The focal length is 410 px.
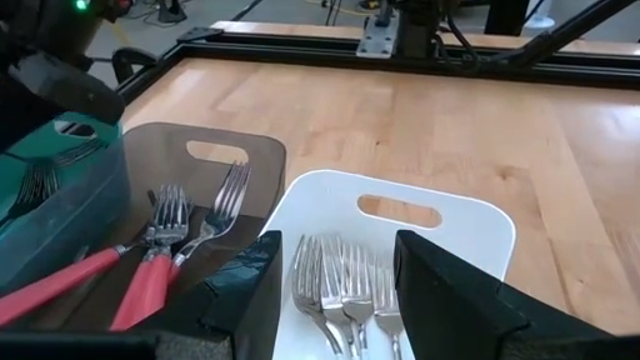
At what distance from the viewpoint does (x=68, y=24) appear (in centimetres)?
26.6

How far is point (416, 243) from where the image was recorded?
0.320 feet

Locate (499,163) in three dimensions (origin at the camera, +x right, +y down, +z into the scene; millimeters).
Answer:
(182, -17, 423)

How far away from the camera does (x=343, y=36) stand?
26.29 inches

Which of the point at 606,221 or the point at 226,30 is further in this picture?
the point at 226,30

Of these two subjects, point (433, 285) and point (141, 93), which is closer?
point (433, 285)

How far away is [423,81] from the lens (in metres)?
0.570

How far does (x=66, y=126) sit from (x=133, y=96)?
19.0 centimetres

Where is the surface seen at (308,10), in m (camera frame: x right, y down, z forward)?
(-0.107, -1.473, 3.536)

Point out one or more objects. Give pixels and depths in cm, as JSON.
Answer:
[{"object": "dark bin", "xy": [209, 168], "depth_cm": 34.5}]

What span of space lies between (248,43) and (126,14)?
137.85 inches

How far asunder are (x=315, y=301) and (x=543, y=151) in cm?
30.8

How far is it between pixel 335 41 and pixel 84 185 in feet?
1.494

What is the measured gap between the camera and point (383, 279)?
0.962 feet

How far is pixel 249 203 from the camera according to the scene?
0.327 m

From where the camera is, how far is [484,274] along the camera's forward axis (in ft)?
0.261

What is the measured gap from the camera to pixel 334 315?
27.2cm

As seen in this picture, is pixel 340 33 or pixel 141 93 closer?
pixel 141 93
